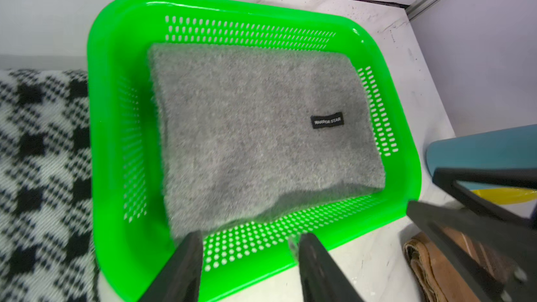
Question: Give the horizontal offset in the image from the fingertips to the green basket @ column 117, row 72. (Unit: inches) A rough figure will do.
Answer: 5 in to the left

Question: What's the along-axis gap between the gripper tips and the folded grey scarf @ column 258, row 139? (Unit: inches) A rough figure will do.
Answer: about 6 in

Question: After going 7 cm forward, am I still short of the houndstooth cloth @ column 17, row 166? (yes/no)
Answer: yes

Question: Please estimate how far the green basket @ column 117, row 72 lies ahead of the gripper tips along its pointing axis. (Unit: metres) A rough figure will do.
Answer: about 0.14 m

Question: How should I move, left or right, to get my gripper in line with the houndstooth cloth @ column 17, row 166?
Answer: left

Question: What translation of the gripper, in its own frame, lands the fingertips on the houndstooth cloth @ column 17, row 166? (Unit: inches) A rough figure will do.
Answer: 8 in to the left; 1 in down; 3 in forward

